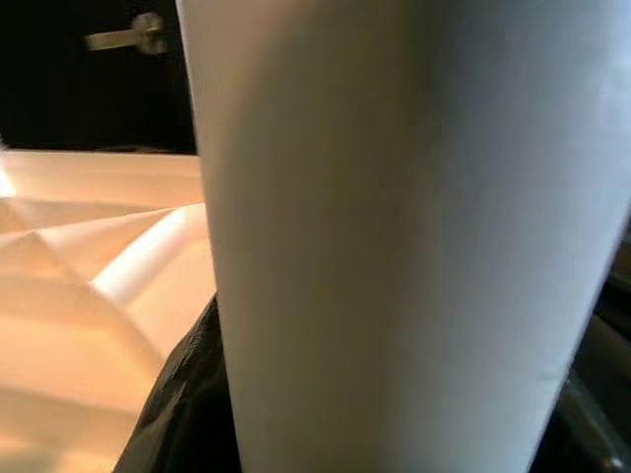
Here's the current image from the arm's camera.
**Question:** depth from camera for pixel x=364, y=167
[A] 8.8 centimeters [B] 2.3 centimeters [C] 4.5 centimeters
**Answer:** [C]

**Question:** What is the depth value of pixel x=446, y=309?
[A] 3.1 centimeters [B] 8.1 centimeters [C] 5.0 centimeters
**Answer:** [C]

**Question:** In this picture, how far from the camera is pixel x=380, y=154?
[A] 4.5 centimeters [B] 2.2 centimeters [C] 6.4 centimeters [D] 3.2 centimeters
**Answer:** [A]

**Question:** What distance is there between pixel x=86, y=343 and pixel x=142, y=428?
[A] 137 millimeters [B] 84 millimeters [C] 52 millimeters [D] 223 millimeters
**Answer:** [A]

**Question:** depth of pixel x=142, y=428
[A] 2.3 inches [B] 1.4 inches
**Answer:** [A]

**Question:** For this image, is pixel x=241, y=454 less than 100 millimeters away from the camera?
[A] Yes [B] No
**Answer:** [A]

